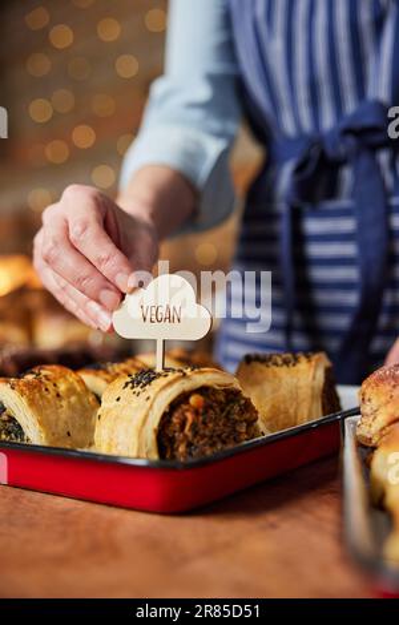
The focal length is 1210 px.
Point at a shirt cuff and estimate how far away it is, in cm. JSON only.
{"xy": [190, 165], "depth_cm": 111.9}
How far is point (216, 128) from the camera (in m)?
1.162
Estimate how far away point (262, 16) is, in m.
1.121
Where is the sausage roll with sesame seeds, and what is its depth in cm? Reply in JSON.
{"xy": [174, 415], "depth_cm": 77.2}
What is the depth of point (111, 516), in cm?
74.3
